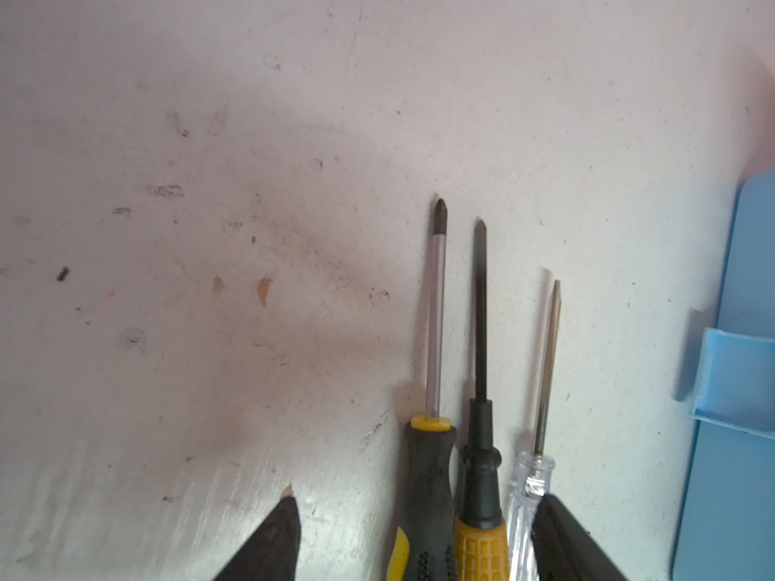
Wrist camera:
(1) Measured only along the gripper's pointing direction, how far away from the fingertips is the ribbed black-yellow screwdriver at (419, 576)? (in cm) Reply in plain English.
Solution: The along-axis distance from the fingertips to the ribbed black-yellow screwdriver at (419, 576) works out to 1.0 centimeters.
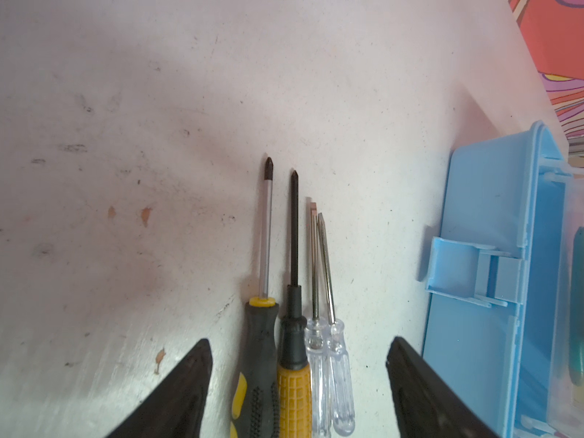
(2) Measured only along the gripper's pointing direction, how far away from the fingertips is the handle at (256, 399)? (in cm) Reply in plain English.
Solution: The along-axis distance from the fingertips to the handle at (256, 399) works out to 0.9 centimeters.
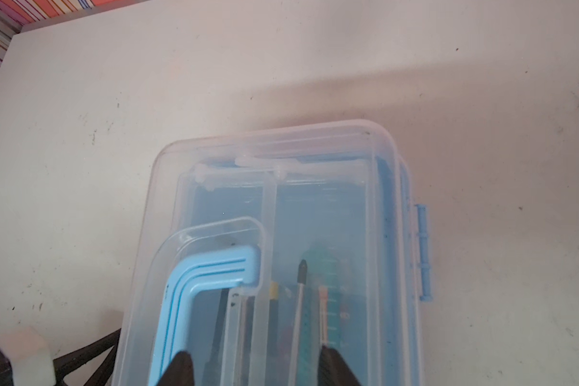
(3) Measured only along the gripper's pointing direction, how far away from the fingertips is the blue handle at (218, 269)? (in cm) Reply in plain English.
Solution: The along-axis distance from the fingertips to the blue handle at (218, 269) works out to 6.5 centimeters.
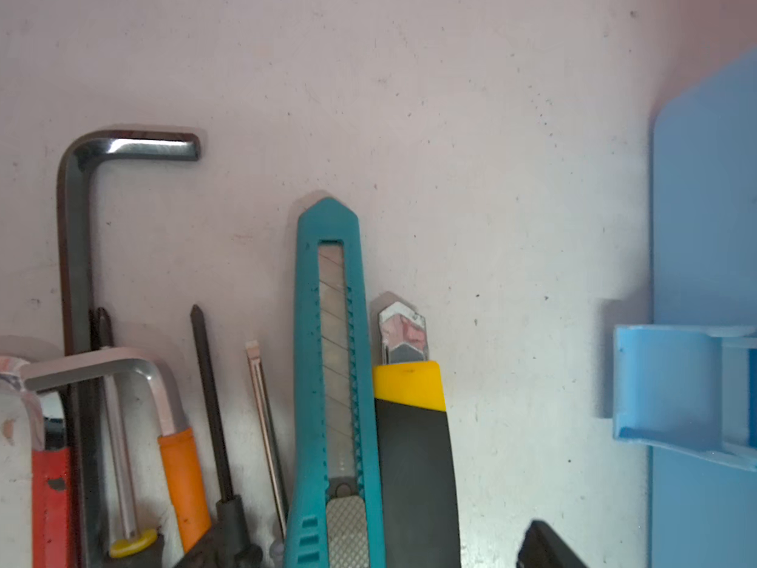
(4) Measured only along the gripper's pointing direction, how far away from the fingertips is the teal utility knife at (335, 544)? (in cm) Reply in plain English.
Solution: The along-axis distance from the fingertips to the teal utility knife at (335, 544) works out to 3.0 centimeters.
